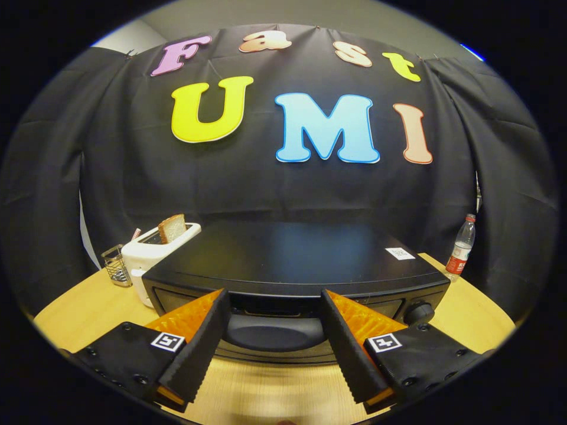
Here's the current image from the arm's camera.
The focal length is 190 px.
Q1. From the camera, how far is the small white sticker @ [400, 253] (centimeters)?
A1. The small white sticker @ [400, 253] sits about 21.4 cm away.

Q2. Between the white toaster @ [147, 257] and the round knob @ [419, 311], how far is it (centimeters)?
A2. Best guess: 37.2 cm.

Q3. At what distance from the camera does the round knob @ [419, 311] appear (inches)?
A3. I'd estimate 5.2 in.

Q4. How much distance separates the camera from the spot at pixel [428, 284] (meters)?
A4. 0.136 m from the camera.

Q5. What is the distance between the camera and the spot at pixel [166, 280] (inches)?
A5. Estimated at 5.7 in.

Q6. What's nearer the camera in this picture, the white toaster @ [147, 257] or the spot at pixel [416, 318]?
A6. The spot at pixel [416, 318] is the nearer one.

